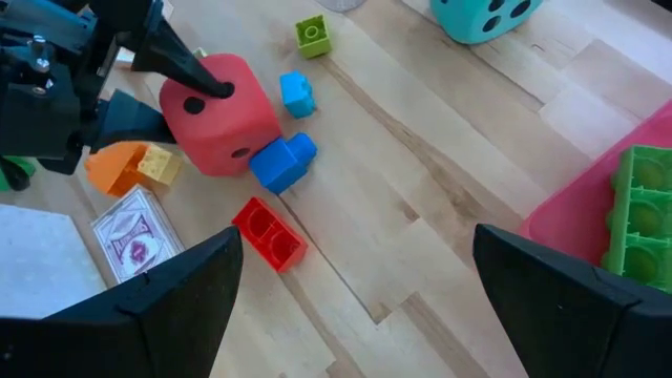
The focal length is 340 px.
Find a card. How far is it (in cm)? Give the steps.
Pixel: (134, 237)
Edge pixels: (102, 249), (166, 215)
Size in pixels = √((166 - 102)² + (249 - 215)²) = 72 px
Physical size ≈ 7.2 cm
Distance = focal length · physical size / size in pixels = 340 · 7.2 / 72 = 34.0 cm
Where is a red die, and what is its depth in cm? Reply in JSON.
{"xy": [218, 113], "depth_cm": 27.5}
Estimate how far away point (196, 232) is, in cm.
34.3
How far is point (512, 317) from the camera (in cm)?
8.8
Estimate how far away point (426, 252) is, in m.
0.286
